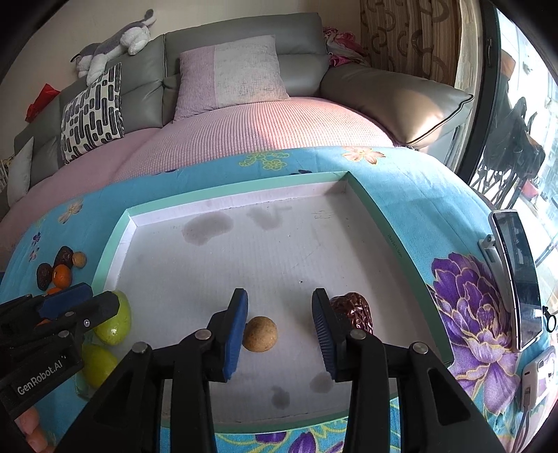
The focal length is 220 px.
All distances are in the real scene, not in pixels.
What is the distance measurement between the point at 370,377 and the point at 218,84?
31.33 inches

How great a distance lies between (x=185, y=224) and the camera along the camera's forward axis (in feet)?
0.785

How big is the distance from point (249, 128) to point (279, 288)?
1.277ft

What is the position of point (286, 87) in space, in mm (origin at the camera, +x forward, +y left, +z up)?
(722, -37, 627)

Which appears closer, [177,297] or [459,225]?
[177,297]

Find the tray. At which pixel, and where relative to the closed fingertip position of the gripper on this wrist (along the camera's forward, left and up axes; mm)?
(390, 230), offset (49, -103, 45)

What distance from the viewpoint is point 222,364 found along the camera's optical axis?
0.067m

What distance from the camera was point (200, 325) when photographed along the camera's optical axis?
15.7cm

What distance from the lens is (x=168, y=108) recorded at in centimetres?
72.6

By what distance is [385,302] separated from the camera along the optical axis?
158mm

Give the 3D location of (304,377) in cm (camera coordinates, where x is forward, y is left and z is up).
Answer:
(12.7, -1.9, -9.7)

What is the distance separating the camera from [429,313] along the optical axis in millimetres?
127

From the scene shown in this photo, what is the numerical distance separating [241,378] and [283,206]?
0.186 m

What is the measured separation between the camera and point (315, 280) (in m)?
0.180

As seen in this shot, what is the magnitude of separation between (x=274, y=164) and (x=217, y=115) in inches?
14.33

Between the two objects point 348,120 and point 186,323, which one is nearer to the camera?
point 186,323

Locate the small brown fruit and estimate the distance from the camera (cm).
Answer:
(260, 333), 13.0 cm

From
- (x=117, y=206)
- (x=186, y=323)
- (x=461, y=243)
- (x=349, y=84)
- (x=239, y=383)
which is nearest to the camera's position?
(x=239, y=383)

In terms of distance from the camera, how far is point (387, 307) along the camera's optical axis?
15.6 cm
